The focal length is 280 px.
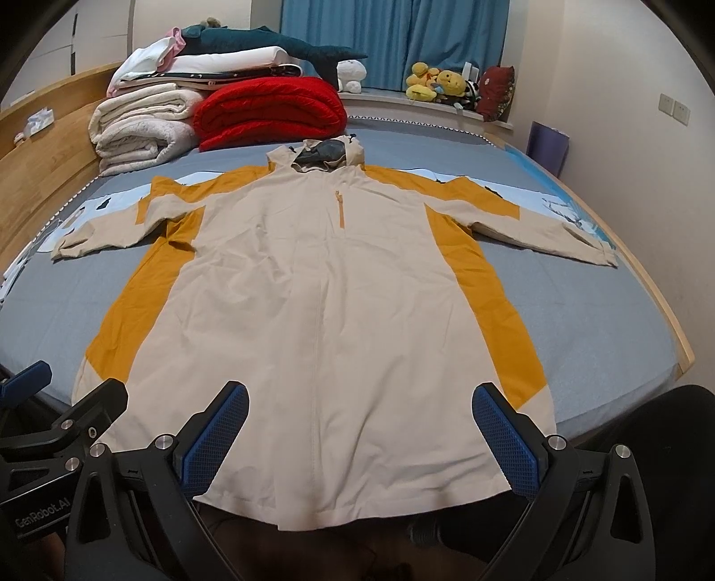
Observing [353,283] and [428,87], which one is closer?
[353,283]

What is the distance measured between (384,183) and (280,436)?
0.57m

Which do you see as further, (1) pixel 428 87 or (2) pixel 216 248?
(1) pixel 428 87

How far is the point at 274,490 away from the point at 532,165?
129.0 cm

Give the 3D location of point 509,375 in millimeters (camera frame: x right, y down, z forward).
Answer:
(178, 85, 283)

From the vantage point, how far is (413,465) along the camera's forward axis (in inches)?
8.73

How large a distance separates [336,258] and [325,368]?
0.18 meters

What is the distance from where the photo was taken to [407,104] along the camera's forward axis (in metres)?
1.16

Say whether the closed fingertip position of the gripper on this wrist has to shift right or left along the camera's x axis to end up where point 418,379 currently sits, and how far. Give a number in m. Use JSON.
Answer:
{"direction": "right", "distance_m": 0.062}

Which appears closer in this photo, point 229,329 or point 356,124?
point 229,329

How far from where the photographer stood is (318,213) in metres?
0.50

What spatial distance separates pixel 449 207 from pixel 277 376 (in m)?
0.48

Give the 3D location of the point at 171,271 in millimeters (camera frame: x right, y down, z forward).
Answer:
(-300, -51, 369)

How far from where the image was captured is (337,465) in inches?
8.55

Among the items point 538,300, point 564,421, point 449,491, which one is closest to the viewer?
point 449,491

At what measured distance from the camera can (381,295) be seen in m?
0.36

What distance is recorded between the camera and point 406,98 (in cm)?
122.0

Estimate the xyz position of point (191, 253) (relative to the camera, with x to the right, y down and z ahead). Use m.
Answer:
(-0.284, -0.085, 0.403)

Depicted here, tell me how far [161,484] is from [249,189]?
60.7cm

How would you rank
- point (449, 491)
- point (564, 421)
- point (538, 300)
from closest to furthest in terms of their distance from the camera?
1. point (449, 491)
2. point (564, 421)
3. point (538, 300)

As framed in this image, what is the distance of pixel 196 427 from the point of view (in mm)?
75

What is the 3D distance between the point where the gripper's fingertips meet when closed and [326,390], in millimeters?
148

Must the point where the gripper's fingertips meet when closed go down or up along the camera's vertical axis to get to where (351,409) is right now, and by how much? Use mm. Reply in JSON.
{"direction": "down", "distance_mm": 66}

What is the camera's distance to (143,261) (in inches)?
14.75

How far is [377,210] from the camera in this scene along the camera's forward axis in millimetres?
524

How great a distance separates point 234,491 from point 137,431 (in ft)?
0.43

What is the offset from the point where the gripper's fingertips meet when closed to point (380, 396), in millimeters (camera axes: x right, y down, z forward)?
(21, 57, 135)
